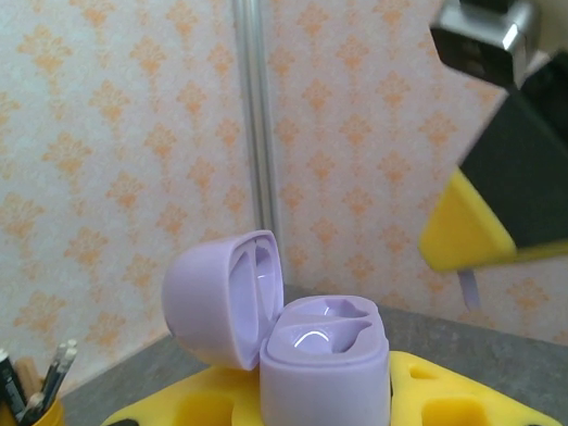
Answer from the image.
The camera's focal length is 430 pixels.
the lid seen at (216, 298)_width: 19 mm
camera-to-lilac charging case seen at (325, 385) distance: 57 mm
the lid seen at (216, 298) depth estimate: 60 mm
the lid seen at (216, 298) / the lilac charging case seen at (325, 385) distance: 19 mm
